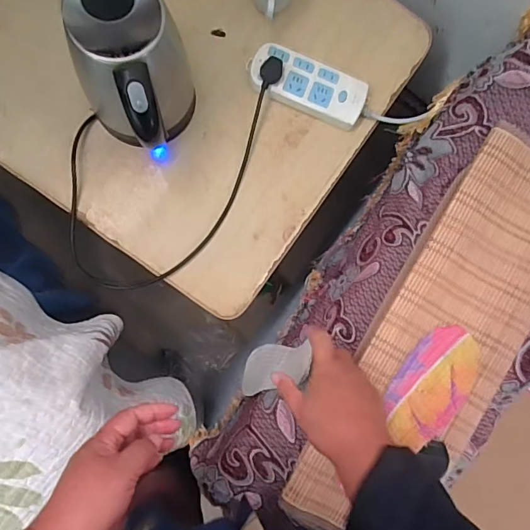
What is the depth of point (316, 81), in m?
0.710
